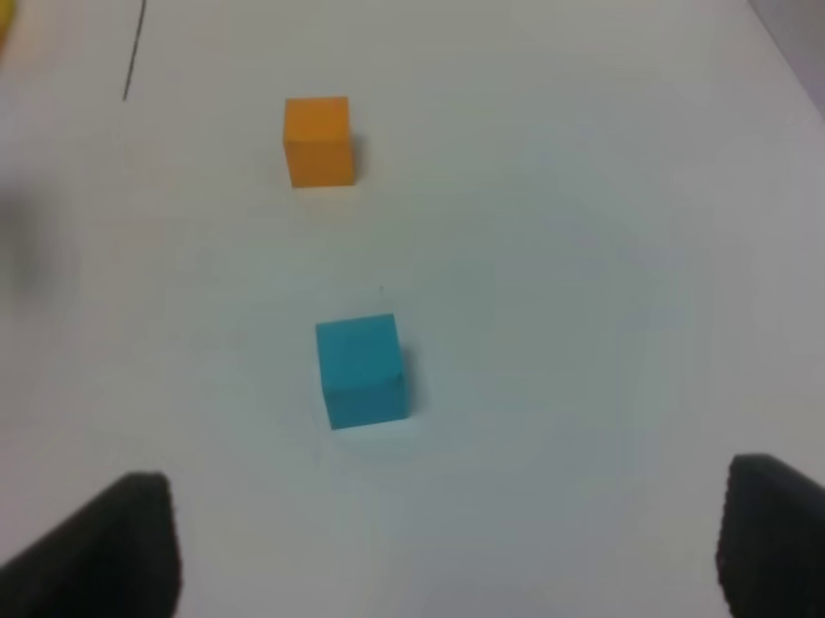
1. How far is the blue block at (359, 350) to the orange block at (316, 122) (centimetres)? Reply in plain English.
Roughly 18.1cm in a straight line.
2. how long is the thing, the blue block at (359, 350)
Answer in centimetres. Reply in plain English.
close to 5.4cm
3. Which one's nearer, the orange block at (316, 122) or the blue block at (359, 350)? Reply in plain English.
The blue block sits closer.
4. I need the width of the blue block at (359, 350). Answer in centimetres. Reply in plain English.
Something like 3.8cm.
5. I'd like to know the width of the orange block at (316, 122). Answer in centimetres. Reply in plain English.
Around 4.0cm, I'd say.
